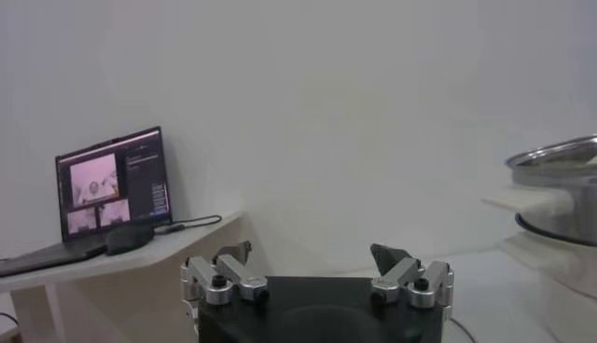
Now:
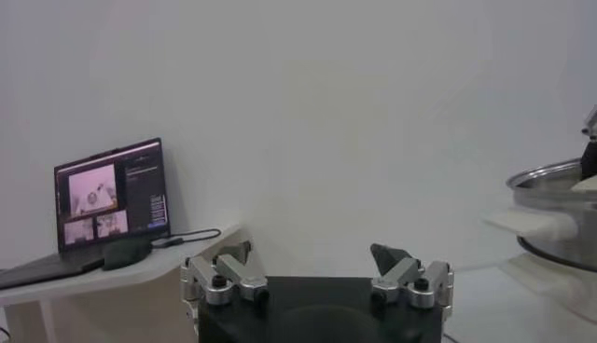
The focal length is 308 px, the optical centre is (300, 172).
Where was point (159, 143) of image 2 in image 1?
[158, 131]
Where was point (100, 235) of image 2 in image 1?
[102, 224]
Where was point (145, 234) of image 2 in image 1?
[147, 222]
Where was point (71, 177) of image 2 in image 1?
[72, 167]
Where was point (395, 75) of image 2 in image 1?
[394, 58]
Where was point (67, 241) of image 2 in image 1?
[71, 231]
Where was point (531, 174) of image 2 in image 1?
[530, 155]
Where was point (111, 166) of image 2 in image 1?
[112, 155]
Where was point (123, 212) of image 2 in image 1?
[125, 201]
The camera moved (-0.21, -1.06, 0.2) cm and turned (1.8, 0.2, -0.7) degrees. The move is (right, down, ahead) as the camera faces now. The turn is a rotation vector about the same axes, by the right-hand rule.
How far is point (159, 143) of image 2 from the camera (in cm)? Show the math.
Match in image 1: (158, 131)
Lens distortion: small
Without the rotation = (158, 131) rotated by (-1.8, -0.2, 0.7) degrees = (158, 139)
Disparity in y = 139 − 143 = -4 px, too small to triangulate
Depth ≈ 81.0 cm
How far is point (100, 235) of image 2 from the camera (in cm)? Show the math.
Match in image 1: (102, 224)
Lens distortion: small
Without the rotation = (102, 224) rotated by (-1.8, -0.2, 0.7) degrees = (99, 232)
Disparity in y = 232 − 235 = -3 px, too small to triangulate
Depth ≈ 82.6 cm
